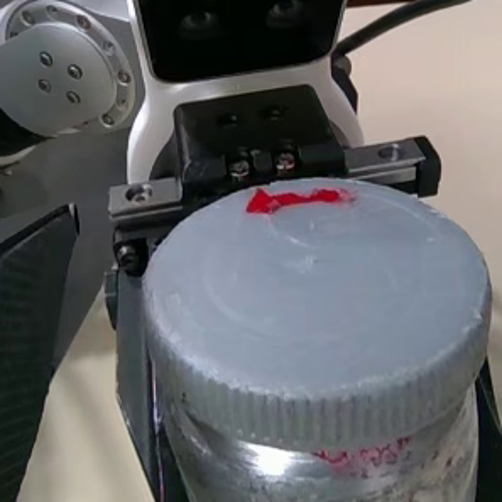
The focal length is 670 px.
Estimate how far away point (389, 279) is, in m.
0.084
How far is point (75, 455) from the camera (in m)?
0.271
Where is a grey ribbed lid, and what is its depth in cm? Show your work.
Location: (315, 325)
Edge pixels: (148, 327), (488, 302)
Span in the image = sqrt((488 - 148)**2 + (327 - 302)**2) = 341 px
Real span ~ 4.2 cm
Distance from the camera = focal length * real span / span in the image = 670 * 4.2 / 341 = 8.3 cm
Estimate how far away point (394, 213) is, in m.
0.098
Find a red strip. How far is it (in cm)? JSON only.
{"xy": [261, 205], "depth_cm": 10.3}
